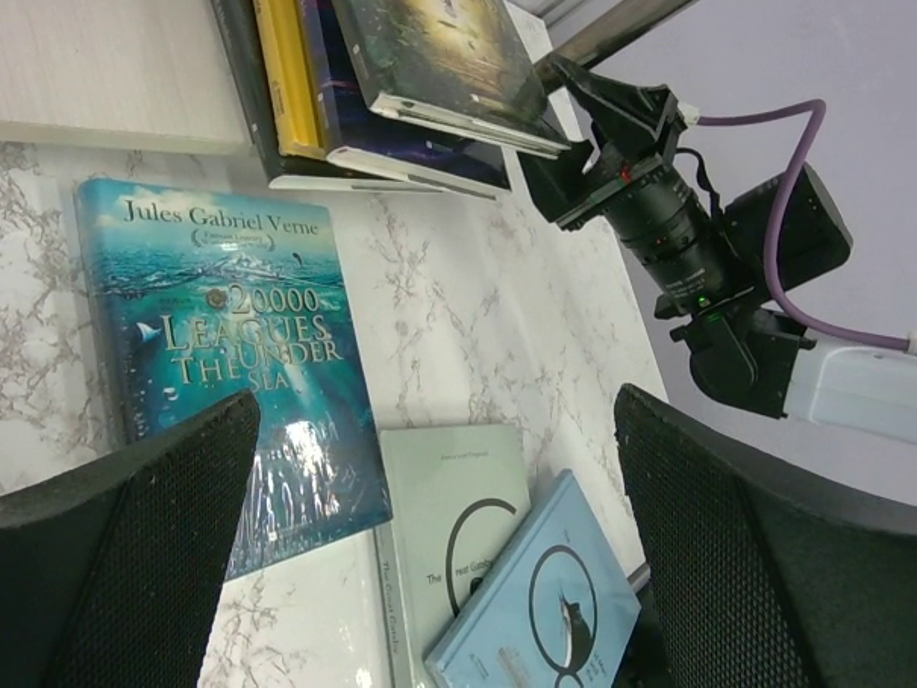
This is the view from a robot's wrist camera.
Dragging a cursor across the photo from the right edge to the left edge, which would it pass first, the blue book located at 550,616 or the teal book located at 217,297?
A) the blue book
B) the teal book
A
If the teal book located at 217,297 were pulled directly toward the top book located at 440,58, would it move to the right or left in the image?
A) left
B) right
B
